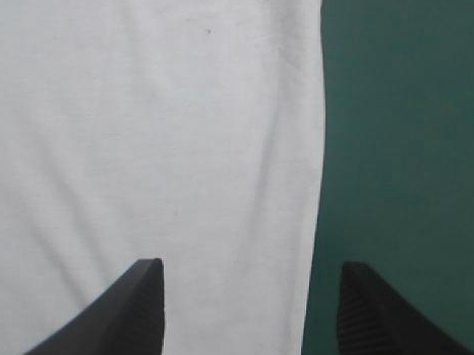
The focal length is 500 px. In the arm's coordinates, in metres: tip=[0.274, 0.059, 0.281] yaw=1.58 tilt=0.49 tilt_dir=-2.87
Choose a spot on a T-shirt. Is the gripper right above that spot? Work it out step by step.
T-shirt: pixel (105, 99)
Where the gripper would land: (287, 249)
Error right in the picture ~ -0.121 m
Error up in the picture ~ 0.096 m
Picture right, in the arm's axes = (cos(yaw), sin(yaw)) = (cos(1.58), sin(1.58)) = (-0.009, 1.000)
Picture up, in the arm's axes = (-sin(yaw), cos(yaw)) = (-1.000, -0.009)
Move = error right * picture right + error up * picture up = -0.121 * (-0.009, 1.000) + 0.096 * (-1.000, -0.009) = (-0.095, -0.122) m
New position = tip + move = (0.274, 0.059) + (-0.095, -0.122) = (0.179, -0.063) m
Length of the move = sqrt((-0.095)**2 + (-0.122)**2) = 0.155 m
Lined up (within 0.02 m)? 0.155 >= 0.02, so no
